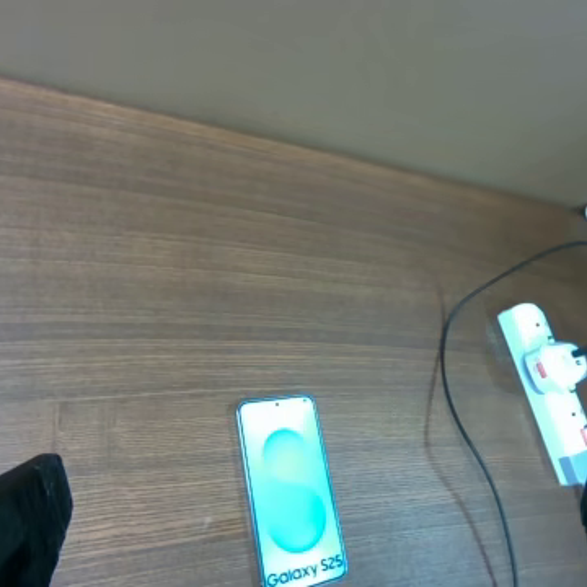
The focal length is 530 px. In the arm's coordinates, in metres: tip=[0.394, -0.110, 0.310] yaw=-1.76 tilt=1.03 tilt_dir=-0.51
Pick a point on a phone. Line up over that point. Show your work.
Phone: at (299, 537)
Spot straight below the gripper: (101, 547)
Gap right in the image ≈ 0.142 m
Gap up in the image ≈ 0.012 m
Image right, in the arm's axes = (cos(yaw), sin(yaw)) = (cos(-1.76), sin(-1.76)) = (-0.188, -0.982)
Image up, in the arm's axes = (-sin(yaw), cos(yaw)) = (0.982, -0.188)
Move = gap right * image right + gap up * image up = 0.142 * (-0.188, -0.982) + 0.012 * (0.982, -0.188) = (-0.015, -0.142) m
Goal = tip + move = (0.394, -0.110) + (-0.015, -0.142) = (0.379, -0.252) m
Length of the move = sqrt((-0.015)^2 + (-0.142)^2) = 0.143 m
Lined up already (within 0.02 m)? 0.143 >= 0.02, so no
